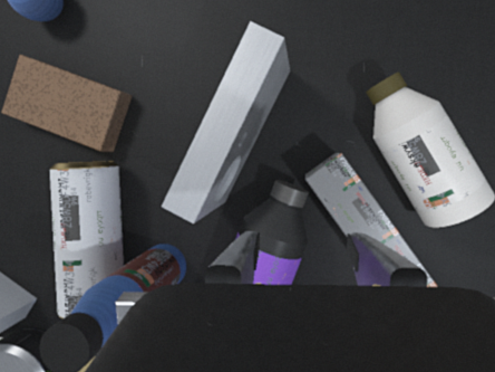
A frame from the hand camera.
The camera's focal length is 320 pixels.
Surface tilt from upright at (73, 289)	86°
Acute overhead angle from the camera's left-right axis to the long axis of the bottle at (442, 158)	59°
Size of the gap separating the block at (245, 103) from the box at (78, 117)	10 centimetres
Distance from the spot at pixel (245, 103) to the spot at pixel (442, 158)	15 centimetres
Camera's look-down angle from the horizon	78°
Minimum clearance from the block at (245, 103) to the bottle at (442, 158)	7 centimetres
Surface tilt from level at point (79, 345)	0°
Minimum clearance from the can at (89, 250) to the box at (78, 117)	1 centimetre
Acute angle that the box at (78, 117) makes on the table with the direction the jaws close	20°
